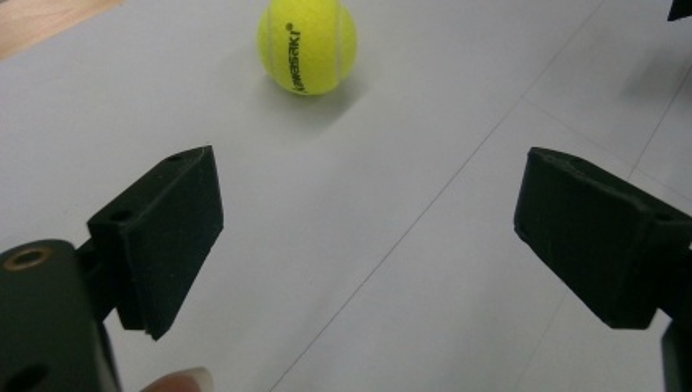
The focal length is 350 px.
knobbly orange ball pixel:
no knobbly orange ball visible
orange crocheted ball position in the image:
no orange crocheted ball in view
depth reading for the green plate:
green plate not visible
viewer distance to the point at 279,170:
22.4 cm
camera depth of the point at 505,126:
25.8 cm
